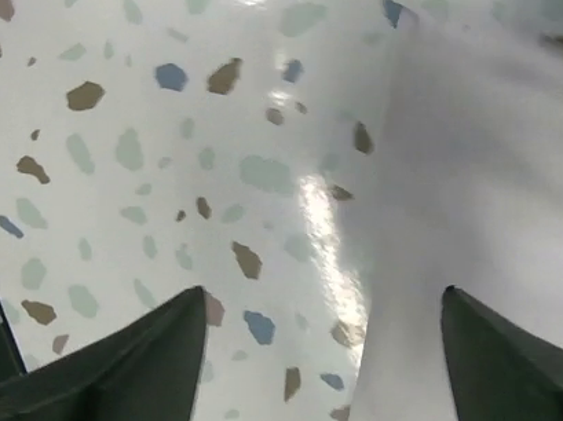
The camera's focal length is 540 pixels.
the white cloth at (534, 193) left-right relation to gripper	right
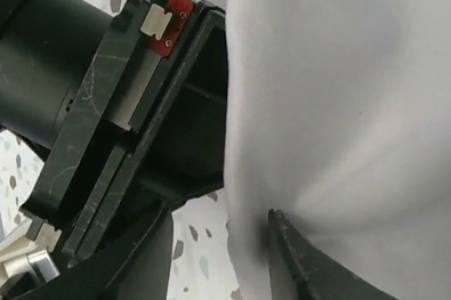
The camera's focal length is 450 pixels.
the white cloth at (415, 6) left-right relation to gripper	right
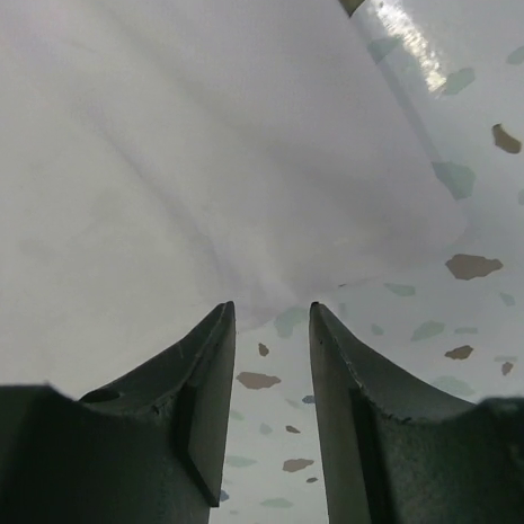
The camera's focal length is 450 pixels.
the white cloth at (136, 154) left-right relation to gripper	left
